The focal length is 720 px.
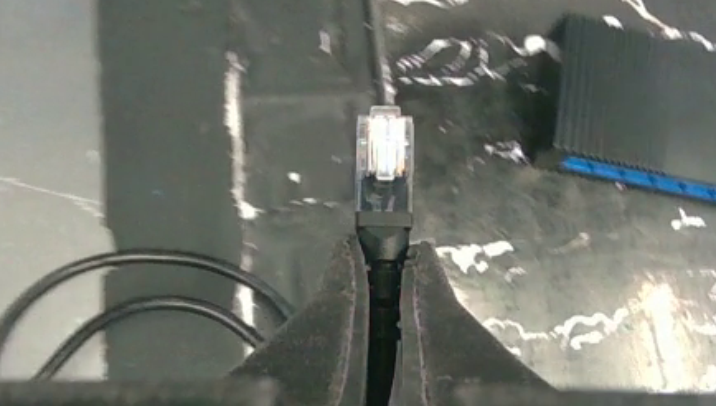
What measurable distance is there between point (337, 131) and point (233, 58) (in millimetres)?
56

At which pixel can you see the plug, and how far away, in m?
(385, 155), 0.142 m

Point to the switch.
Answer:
(687,114)

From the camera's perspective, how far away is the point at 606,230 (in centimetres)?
31.6

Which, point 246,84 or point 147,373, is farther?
point 246,84

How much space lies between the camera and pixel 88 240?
0.952ft

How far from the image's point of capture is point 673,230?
0.320 meters

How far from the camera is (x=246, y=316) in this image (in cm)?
29.1

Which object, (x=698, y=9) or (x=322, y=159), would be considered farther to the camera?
(x=698, y=9)

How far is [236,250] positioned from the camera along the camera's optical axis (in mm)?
296

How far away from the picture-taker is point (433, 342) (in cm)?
9.2

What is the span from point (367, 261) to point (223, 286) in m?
0.171

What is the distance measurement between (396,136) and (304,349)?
0.063 m

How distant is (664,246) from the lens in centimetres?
31.8

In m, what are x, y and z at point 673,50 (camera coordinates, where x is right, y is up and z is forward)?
(0.142, 0.069, 0.311)

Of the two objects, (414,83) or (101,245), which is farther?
(414,83)

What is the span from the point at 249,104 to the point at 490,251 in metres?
0.122

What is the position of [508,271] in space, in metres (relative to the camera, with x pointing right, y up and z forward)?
(0.065, -0.029, 0.308)

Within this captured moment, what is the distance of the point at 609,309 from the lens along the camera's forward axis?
30.9 centimetres
